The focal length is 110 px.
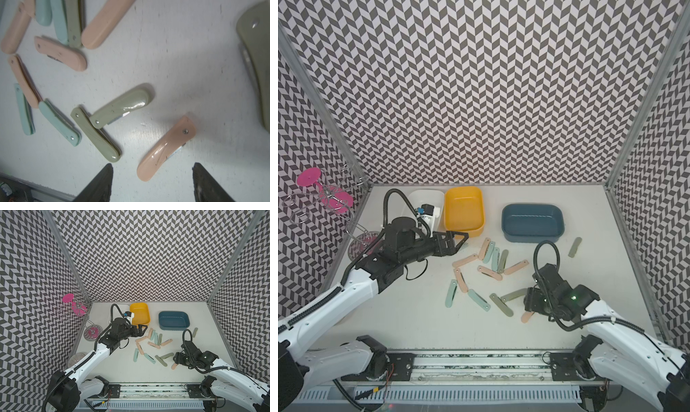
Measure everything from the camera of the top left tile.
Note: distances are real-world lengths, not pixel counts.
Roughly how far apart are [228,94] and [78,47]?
181 mm

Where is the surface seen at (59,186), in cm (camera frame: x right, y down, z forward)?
(-15.6, 16.7, 24.4)

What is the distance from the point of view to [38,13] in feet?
0.562

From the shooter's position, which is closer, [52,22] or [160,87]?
[160,87]

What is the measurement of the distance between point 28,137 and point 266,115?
1.258 feet

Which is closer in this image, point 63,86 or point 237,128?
point 237,128

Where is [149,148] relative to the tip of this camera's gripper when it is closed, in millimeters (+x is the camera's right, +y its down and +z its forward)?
(7, 2, 47)

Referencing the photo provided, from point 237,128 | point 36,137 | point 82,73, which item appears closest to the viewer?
point 237,128

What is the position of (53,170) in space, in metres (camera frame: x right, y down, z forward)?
(-0.165, 0.133, 0.242)

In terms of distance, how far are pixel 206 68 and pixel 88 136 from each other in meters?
0.170

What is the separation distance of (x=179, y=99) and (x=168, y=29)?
66 mm

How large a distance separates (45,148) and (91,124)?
0.504 ft

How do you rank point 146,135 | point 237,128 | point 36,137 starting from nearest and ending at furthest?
point 237,128
point 146,135
point 36,137

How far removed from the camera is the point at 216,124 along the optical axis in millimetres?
104

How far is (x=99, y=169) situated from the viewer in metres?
0.187

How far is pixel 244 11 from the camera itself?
8.5 centimetres

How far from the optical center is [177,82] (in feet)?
0.373

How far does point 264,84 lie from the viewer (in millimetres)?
82

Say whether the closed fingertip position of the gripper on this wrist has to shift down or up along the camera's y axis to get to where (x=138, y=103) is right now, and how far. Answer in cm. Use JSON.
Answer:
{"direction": "up", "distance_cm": 4.9}

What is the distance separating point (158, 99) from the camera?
0.408 feet

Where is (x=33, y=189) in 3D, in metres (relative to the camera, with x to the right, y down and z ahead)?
(-0.250, 0.205, 0.294)

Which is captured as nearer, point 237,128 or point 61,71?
point 237,128

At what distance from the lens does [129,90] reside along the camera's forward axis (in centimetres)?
13.7

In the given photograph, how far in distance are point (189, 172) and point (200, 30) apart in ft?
0.447

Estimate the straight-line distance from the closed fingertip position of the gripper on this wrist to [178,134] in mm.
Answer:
45

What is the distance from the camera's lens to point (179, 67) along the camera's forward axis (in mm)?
111

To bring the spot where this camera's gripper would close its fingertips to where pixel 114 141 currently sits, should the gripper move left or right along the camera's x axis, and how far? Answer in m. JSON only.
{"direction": "left", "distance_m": 0.040}
